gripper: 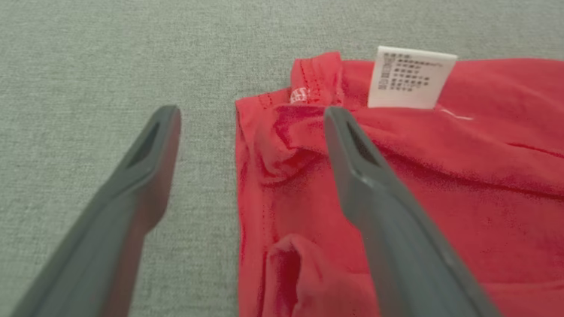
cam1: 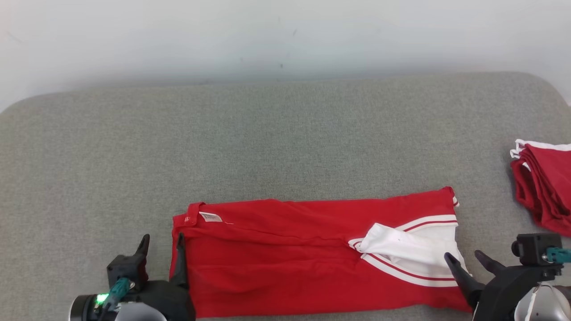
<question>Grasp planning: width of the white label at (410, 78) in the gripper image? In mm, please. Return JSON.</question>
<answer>{"estimate_mm": 29}</answer>
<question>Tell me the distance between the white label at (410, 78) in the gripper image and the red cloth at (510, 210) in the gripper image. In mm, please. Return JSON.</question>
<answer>{"estimate_mm": 71}</answer>
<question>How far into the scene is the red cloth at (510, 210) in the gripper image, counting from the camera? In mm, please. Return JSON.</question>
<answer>{"estimate_mm": 146}</answer>
